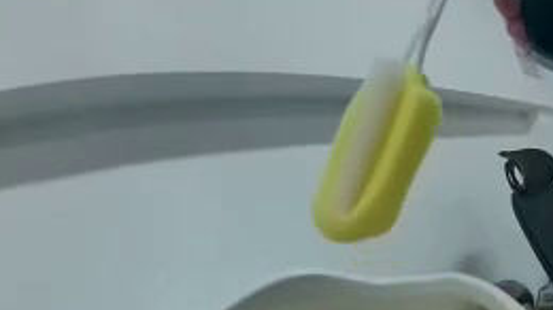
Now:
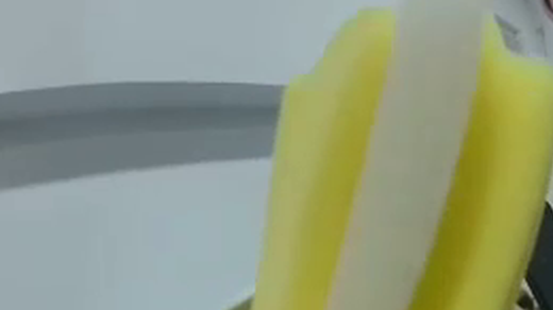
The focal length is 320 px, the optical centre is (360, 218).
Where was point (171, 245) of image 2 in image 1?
[182, 237]
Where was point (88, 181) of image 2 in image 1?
[97, 176]
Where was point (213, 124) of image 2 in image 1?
[220, 116]
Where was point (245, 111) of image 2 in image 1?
[252, 102]
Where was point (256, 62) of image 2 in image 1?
[260, 52]
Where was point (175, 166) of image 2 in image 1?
[184, 159]
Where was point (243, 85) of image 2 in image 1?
[249, 75]
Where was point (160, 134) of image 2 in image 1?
[168, 128]
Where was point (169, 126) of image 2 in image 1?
[176, 119]
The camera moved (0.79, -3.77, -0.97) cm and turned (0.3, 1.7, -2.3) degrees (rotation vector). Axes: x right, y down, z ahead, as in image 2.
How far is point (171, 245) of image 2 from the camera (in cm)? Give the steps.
In image 1: (182, 237)
Lens distortion: too large to triangulate
Depth by eye ≈ 81.3 cm
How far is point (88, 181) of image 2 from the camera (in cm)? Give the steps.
In image 1: (97, 176)
Lens distortion: too large to triangulate
Depth by eye ≈ 69.6 cm
